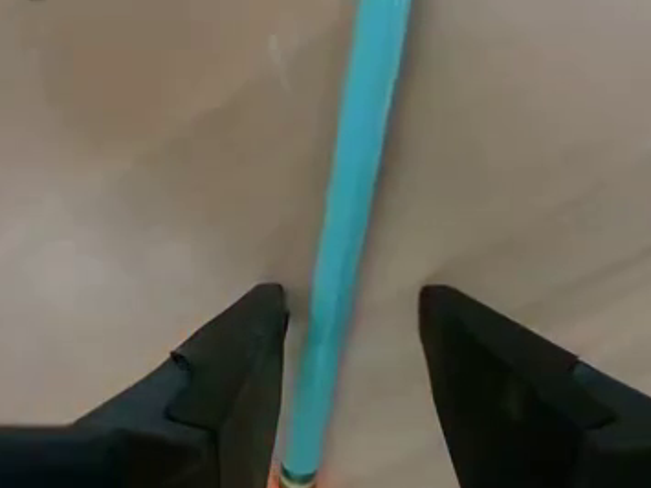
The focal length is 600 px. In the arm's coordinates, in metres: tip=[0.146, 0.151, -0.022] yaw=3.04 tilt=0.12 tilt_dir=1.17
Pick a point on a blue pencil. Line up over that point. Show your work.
Blue pencil: pixel (354, 186)
Where the gripper would land: (366, 308)
Error right in the picture ≈ -0.003 m
Error up in the picture ≈ 0.026 m
Picture right, in the arm's axes = (cos(yaw), sin(yaw)) = (cos(3.04), sin(3.04)) = (-0.995, 0.101)
Picture up, in the arm's axes = (-sin(yaw), cos(yaw)) = (-0.101, -0.995)
Move = error right × picture right + error up × picture up = -0.003 × (-0.995, 0.101) + 0.026 × (-0.101, -0.995) = (0.000, -0.026) m
New position = tip + move = (0.146, 0.151) + (0.000, -0.026) = (0.146, 0.125) m
Length of the move = √(0.000² + (-0.026)²) = 0.026 m
Already lined up (within 0.02 m)? 0.026 ≥ 0.02, so no
